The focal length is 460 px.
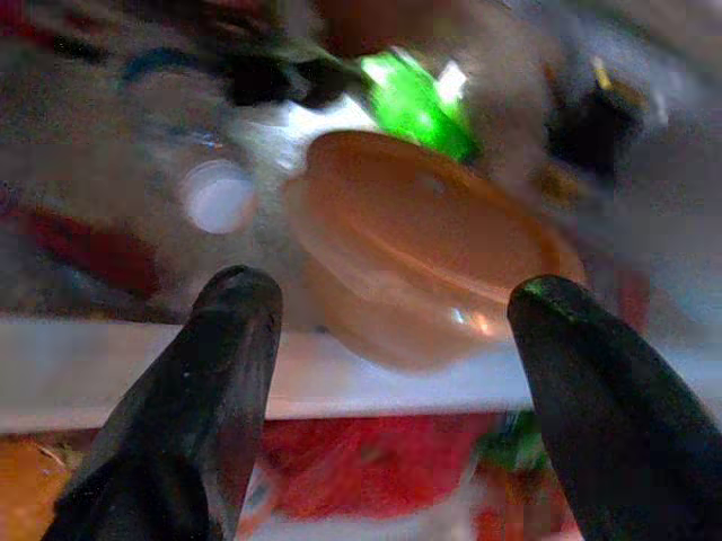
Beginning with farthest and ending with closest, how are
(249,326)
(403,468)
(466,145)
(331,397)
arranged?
(466,145) → (403,468) → (331,397) → (249,326)

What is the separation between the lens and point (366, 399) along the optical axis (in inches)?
8.06

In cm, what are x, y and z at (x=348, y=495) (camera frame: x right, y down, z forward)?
(-1.4, 16.8, 34.4)

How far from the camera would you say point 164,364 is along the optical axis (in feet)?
0.217

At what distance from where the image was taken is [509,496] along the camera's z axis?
402 millimetres

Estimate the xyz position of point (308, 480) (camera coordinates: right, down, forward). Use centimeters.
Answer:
(-4.3, 15.7, 34.5)

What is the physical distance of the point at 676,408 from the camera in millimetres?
62

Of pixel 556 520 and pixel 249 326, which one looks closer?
pixel 249 326

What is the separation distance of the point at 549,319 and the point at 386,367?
13.7 cm

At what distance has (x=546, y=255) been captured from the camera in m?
0.217

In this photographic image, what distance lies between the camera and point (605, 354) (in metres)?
0.071

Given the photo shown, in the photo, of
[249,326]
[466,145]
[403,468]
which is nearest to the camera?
[249,326]

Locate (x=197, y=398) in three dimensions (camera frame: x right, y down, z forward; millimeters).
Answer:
(-22, 17, 61)

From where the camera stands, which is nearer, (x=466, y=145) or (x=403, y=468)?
(x=403, y=468)

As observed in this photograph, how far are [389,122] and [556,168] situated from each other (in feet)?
0.610

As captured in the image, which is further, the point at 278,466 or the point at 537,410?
the point at 278,466

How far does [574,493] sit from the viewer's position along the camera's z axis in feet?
0.252

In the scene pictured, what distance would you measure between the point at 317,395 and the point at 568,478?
130mm

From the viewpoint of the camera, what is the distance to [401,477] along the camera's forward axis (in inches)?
13.41

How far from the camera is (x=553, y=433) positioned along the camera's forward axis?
0.084 m

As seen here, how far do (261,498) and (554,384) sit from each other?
310mm

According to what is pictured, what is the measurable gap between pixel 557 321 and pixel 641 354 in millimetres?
16

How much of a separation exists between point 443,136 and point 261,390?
0.371 meters
